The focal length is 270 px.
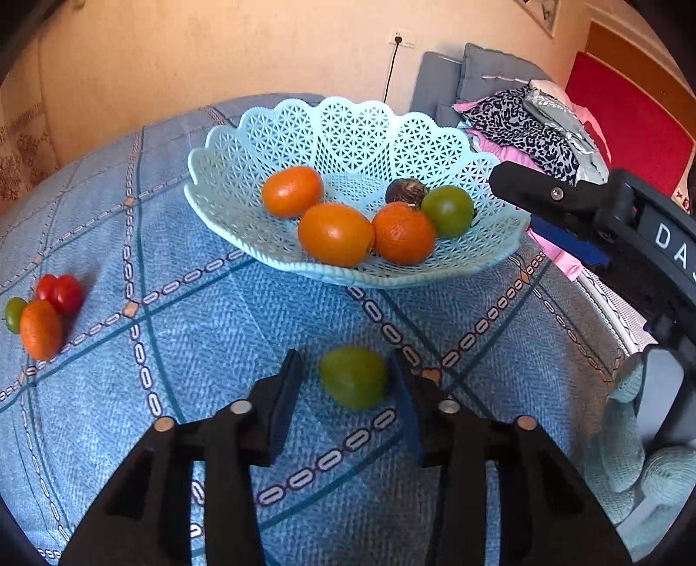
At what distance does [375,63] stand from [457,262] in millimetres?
1301

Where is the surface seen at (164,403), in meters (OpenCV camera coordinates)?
(-0.089, 0.057, 0.101)

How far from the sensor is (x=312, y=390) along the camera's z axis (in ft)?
0.39

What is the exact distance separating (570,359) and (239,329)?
220 millimetres

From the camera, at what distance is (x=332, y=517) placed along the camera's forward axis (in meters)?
0.08

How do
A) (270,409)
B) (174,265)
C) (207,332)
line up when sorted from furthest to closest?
(174,265)
(207,332)
(270,409)

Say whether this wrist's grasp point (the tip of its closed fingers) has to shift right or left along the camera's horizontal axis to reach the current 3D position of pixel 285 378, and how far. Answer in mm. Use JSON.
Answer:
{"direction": "left", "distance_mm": 22}

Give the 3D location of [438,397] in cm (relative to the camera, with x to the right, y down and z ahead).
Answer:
(3.2, 3.8, 8.3)

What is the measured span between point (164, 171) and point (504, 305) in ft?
1.05

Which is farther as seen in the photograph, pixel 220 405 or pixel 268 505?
pixel 220 405

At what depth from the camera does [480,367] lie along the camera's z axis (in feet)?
0.41

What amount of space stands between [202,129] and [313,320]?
0.31m

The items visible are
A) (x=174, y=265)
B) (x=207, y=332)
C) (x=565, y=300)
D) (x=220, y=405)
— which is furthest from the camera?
(x=565, y=300)

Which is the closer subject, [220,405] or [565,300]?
[220,405]

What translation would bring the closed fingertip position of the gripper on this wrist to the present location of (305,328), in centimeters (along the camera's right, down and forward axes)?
(-2.0, -1.4, 0.5)

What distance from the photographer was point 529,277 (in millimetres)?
179

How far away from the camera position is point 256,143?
182 mm

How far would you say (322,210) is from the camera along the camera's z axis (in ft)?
0.45

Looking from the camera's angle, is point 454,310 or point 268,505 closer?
point 268,505

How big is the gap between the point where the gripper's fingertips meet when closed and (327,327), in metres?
0.02

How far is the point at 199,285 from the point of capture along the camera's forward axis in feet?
0.47

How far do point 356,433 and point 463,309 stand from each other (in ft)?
0.30

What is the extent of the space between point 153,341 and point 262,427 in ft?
0.31

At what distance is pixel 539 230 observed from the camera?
0.13 metres

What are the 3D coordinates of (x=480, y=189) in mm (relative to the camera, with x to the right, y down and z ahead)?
(102, -74, 173)

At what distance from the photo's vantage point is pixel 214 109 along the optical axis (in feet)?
1.04

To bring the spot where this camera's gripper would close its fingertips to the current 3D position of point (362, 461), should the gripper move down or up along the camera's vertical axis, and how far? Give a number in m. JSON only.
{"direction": "down", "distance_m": 0.042}
